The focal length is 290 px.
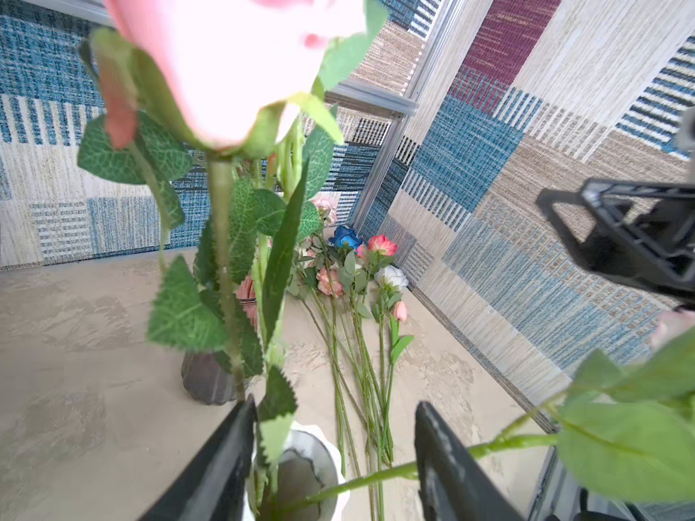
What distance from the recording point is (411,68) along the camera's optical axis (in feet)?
2.401

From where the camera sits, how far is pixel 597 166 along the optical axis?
0.553 metres

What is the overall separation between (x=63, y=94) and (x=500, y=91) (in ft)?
2.565

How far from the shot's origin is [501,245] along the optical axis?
697mm

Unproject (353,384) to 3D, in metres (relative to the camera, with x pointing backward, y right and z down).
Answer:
(-0.539, 0.008, 0.210)

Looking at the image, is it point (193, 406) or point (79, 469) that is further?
point (193, 406)

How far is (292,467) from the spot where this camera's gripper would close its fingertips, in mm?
159

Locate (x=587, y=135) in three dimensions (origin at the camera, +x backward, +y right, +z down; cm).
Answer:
(-55.5, 44.4, -21.9)

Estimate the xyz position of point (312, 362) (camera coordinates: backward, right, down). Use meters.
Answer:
(-0.537, -0.066, 0.174)

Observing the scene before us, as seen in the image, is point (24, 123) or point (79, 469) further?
point (24, 123)

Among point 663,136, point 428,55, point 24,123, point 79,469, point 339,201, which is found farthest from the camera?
point 339,201

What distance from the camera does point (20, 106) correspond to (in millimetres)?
357

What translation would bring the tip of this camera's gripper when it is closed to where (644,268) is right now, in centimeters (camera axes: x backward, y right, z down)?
(-11.7, 21.1, -4.4)

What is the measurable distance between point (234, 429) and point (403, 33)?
79.0 centimetres

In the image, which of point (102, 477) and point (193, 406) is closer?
point (102, 477)

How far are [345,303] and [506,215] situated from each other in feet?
1.357

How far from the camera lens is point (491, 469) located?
1.743 feet

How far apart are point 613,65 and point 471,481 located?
71.6 cm

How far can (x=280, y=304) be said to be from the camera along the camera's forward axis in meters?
0.107

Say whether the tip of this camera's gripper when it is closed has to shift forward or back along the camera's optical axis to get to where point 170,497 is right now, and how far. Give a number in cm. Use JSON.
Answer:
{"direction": "back", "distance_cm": 4.0}

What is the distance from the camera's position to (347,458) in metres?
0.444

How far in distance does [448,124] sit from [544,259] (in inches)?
14.61

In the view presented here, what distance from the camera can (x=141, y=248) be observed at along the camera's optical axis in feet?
1.904

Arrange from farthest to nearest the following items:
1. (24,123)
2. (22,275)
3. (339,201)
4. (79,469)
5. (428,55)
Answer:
(339,201)
(428,55)
(22,275)
(24,123)
(79,469)

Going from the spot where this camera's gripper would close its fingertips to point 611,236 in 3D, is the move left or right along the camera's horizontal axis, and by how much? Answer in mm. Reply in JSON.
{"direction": "right", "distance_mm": 194}

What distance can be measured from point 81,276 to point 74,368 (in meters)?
0.170

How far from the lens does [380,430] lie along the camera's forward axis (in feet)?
1.611
